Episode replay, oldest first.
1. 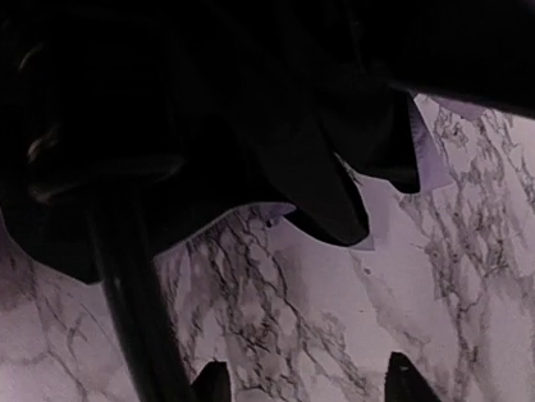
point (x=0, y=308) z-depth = 27.6 centimeters
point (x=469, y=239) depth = 37.9 centimeters
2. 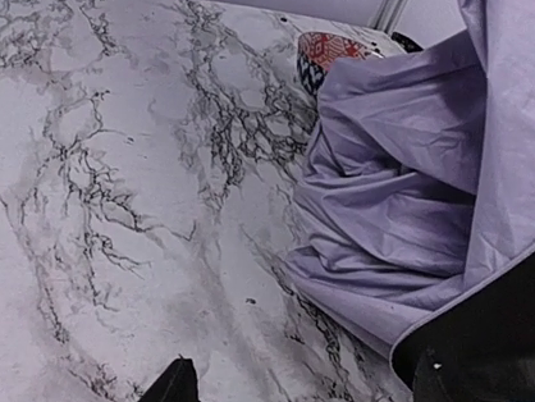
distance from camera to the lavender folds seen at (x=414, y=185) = 16.2 centimeters
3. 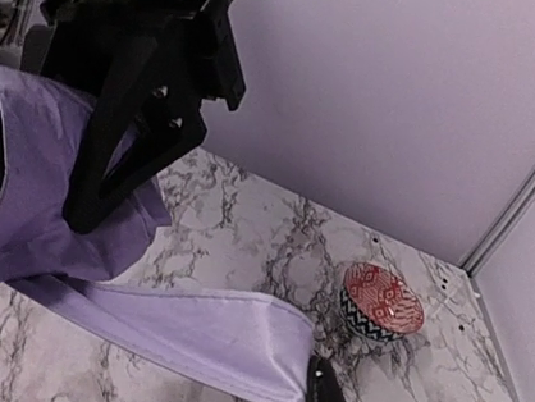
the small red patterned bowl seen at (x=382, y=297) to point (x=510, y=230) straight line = 40.5 centimeters
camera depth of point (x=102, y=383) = 34.1 centimeters
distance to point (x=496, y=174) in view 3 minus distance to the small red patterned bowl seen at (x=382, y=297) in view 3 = 18.2 centimeters
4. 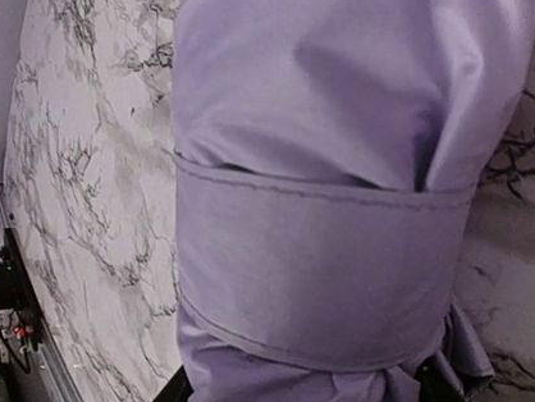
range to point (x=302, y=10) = 6.9 centimeters
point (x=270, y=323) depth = 7.2 centimeters
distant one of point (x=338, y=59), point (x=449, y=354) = point (x=449, y=354)
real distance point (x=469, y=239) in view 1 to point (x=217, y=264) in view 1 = 22.9 centimeters
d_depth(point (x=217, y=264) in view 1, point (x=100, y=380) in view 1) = 5.1 centimeters
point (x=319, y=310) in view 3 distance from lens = 54.9 centimeters
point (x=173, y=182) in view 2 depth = 28.4 centimeters
